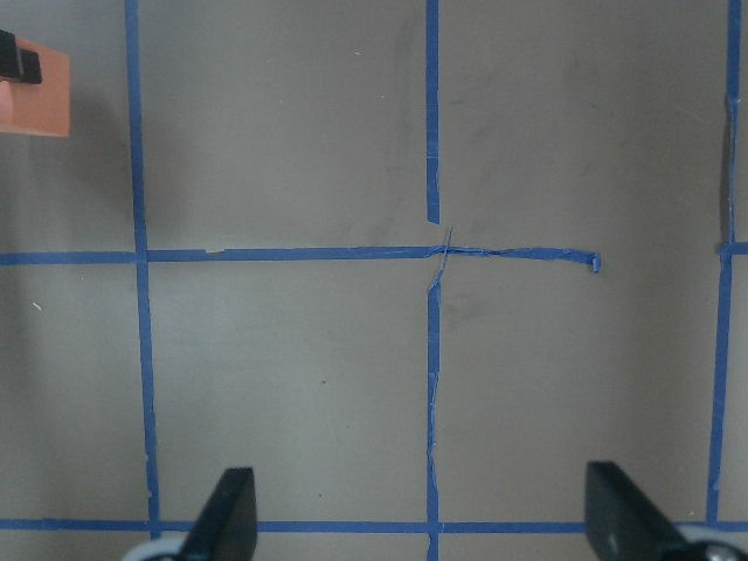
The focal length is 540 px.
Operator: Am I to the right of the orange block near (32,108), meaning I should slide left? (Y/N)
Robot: Y.
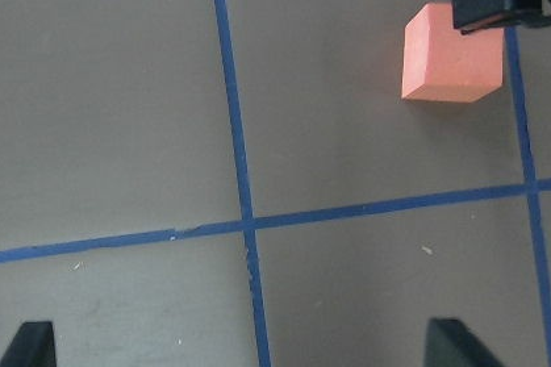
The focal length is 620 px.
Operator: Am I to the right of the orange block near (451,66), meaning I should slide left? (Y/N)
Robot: N.
